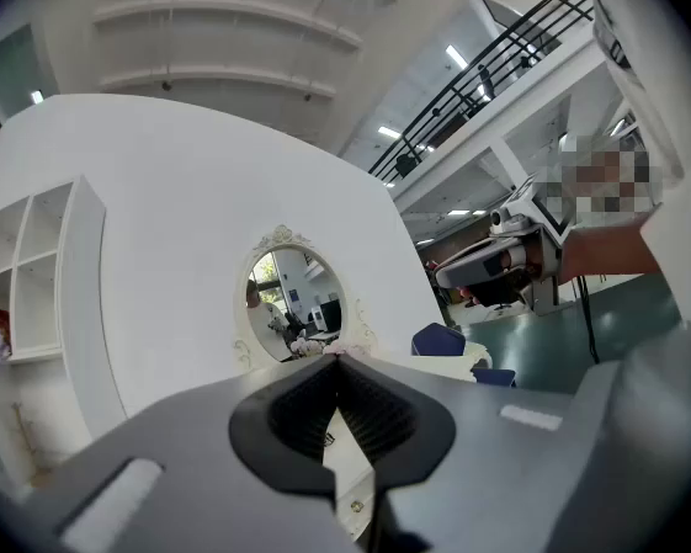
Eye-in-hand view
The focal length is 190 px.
A string stretched from pixel (x=363, y=310) to pixel (x=330, y=195) would measure 75.7 centimetres.
A string stretched from pixel (x=413, y=346) to pixel (x=184, y=131) would measure 197.6 centimetres.
A string stretched from pixel (x=455, y=174) to pixel (x=399, y=267) would measure 269.5 centimetres.
Between pixel (x=455, y=174) and pixel (x=363, y=310), the object deeper in the scene is pixel (x=455, y=174).
The camera is separated from pixel (x=399, y=267) by 125.4 centimetres.
Measured from the camera, the closer of pixel (x=265, y=278) and pixel (x=330, y=195) is pixel (x=265, y=278).
